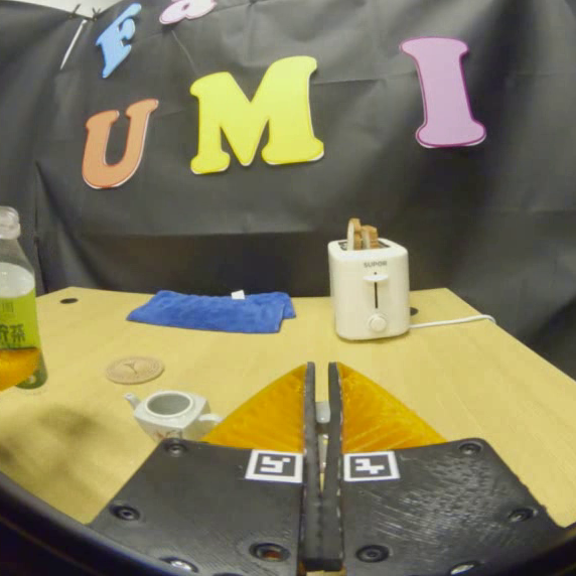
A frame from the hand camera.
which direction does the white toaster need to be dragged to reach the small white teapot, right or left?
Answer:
left
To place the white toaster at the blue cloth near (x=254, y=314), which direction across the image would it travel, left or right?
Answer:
left
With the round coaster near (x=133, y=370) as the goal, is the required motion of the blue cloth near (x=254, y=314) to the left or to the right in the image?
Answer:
left
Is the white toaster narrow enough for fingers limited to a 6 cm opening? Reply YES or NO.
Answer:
NO.
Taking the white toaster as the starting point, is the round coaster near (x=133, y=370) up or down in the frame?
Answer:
down
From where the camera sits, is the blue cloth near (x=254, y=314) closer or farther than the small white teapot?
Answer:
farther
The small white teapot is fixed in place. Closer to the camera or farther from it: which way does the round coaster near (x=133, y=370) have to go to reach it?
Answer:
closer
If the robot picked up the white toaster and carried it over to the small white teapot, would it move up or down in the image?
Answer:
down
